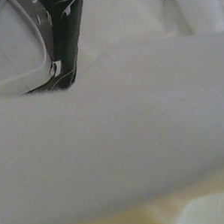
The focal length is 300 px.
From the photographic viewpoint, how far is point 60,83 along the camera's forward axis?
0.147 metres

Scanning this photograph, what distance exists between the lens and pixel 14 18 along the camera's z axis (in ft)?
0.422

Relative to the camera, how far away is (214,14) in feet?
0.764

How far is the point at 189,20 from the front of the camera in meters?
0.235

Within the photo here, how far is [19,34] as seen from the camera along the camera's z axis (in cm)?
13.0

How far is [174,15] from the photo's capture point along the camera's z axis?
248mm
